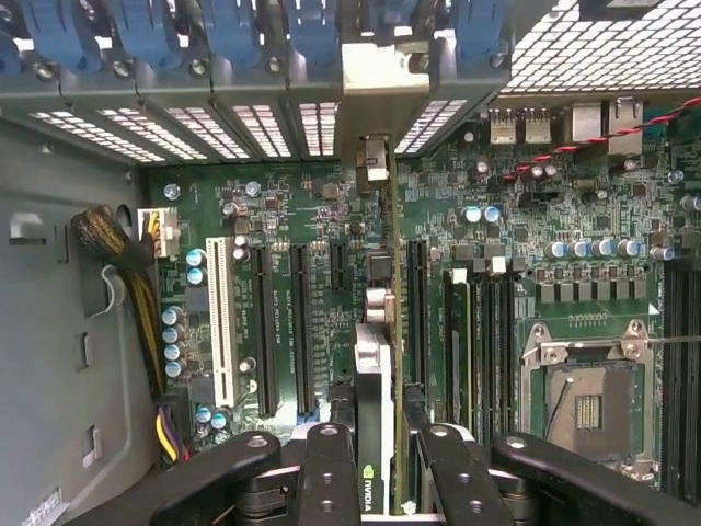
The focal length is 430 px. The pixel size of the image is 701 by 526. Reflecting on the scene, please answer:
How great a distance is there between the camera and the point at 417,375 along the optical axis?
0.232m

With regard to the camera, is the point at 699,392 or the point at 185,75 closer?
the point at 185,75

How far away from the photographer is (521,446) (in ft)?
0.321

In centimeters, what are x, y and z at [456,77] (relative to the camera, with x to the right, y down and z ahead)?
(3.0, -5.3, 12.0)

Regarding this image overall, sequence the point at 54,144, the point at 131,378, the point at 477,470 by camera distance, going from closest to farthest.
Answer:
the point at 477,470
the point at 54,144
the point at 131,378

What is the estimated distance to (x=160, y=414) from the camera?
0.206 m

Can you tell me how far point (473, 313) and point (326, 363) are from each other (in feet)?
0.274

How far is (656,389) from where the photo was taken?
0.798 feet

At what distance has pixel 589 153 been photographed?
8.49 inches

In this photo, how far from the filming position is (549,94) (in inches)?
7.65

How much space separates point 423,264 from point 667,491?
19.3 centimetres

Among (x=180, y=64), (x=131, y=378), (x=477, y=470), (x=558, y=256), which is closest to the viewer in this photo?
(x=477, y=470)

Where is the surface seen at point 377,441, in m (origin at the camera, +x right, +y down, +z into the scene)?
(0.009, 0.053, 0.133)

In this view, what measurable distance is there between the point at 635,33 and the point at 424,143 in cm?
8.5

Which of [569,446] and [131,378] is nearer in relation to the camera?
[131,378]

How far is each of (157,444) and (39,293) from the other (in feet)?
0.398

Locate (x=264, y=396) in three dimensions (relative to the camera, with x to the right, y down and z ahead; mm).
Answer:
(-45, 68, 229)

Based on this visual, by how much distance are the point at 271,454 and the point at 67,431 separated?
0.110 meters

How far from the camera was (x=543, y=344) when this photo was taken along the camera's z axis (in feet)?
0.768

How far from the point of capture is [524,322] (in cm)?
23.7

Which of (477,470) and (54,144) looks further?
(54,144)

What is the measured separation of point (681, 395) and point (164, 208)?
0.975 feet

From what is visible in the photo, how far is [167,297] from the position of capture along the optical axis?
22.8cm
